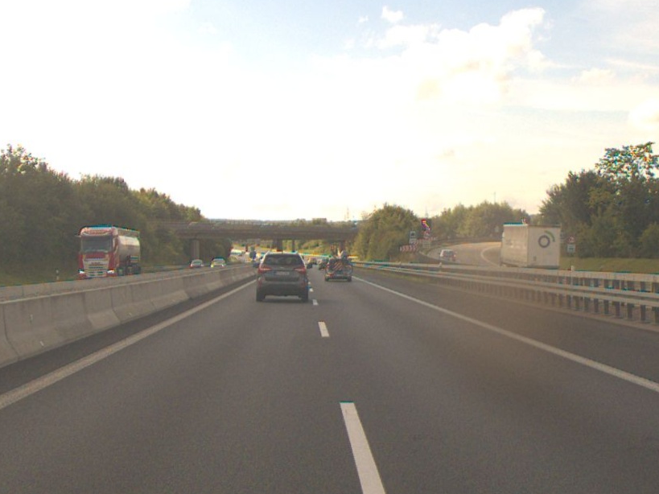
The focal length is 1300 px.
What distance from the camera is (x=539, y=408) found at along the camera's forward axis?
531 inches

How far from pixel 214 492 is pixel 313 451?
71.7 inches

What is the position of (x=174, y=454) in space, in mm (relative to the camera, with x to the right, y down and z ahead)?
(-1206, 1536, 10104)

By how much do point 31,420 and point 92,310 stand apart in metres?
14.0

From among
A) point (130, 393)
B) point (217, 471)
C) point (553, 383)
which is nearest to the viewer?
point (217, 471)

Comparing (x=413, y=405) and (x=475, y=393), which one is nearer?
(x=413, y=405)

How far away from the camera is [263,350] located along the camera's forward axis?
70.5 ft

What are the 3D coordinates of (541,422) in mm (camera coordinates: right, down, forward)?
(1983, 1567, 12100)

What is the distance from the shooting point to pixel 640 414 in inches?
503

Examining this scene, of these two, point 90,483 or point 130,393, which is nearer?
point 90,483

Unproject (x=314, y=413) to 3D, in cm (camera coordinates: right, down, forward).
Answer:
(-15, 158, 1290)

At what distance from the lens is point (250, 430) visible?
1156 centimetres

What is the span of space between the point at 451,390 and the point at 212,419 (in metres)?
3.76

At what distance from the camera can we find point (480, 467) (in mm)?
9658

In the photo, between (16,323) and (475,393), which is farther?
(16,323)

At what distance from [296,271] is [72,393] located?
3000 centimetres

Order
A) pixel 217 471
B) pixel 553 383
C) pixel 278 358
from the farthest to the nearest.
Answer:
pixel 278 358, pixel 553 383, pixel 217 471

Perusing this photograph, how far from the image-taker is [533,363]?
19005mm

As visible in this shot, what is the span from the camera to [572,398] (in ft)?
46.7

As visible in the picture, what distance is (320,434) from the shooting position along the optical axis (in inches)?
446

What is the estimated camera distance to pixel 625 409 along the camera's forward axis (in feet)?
43.9

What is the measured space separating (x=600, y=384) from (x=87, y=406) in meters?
6.40

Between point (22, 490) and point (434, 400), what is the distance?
6.42m
